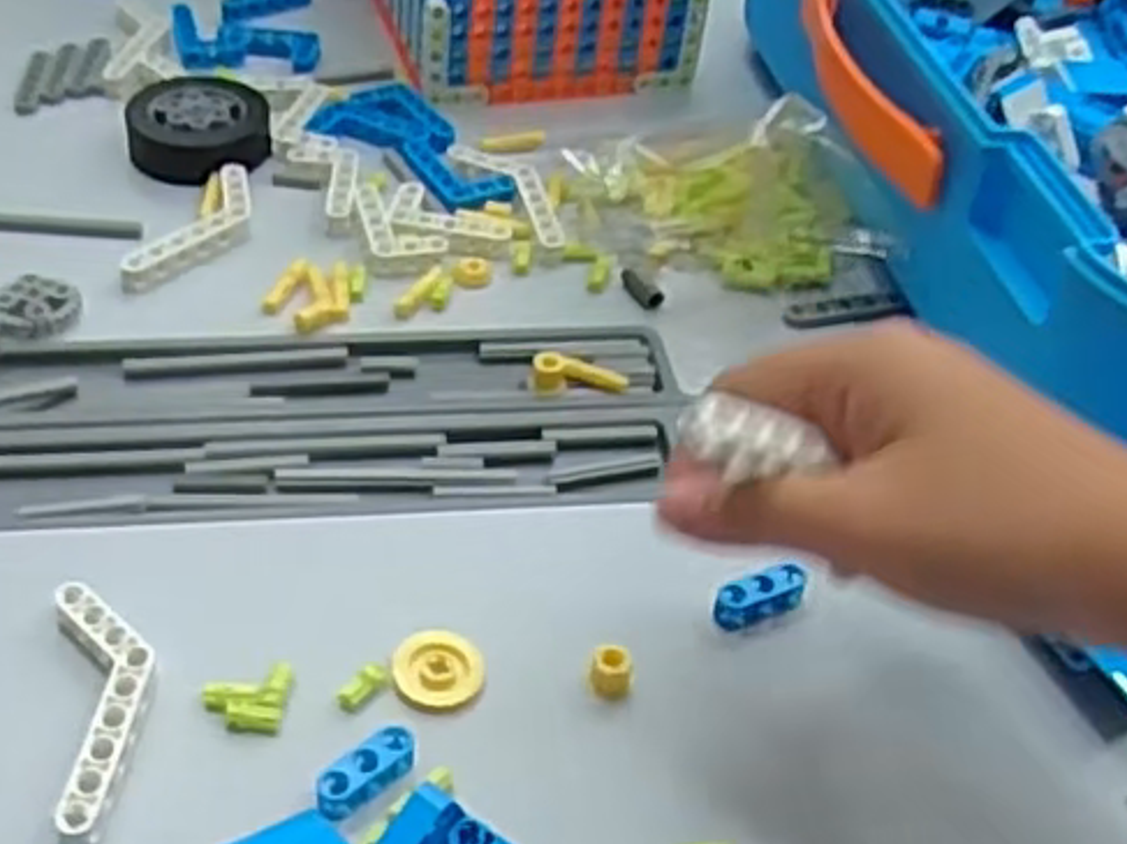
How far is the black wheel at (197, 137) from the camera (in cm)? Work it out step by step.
Edge pixels: (126, 130), (271, 130)
Real span: about 6.1 cm
Apparent span = 271 - 126 = 145 px
Focal length: about 1360 px
Distance = focal length * real span / apparent span = 1360 * 6.1 / 145 = 57.2 cm
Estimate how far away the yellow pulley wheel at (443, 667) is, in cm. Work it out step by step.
Edge pixels: (389, 671), (485, 671)
Real span: about 2.7 cm
Apparent span = 485 - 389 = 96 px
Distance = focal length * real span / apparent span = 1360 * 2.7 / 96 = 38.3 cm
